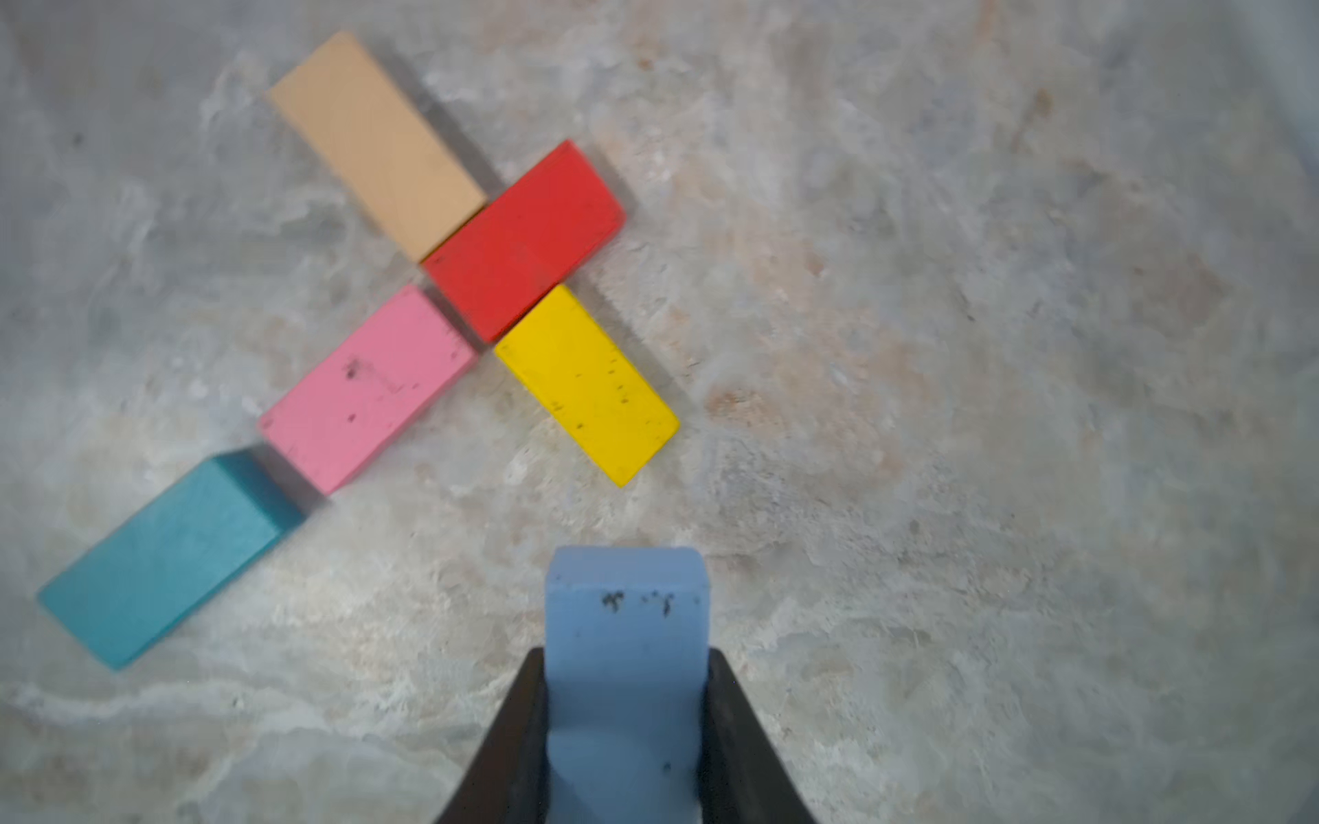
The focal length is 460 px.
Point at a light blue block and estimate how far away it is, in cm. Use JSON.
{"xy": [625, 599], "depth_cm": 8.0}
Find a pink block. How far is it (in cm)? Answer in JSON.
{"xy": [350, 407], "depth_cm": 14.2}
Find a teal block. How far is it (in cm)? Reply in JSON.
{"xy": [126, 593], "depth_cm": 13.4}
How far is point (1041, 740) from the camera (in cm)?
21.9
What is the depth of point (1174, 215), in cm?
21.6
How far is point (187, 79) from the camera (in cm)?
14.1
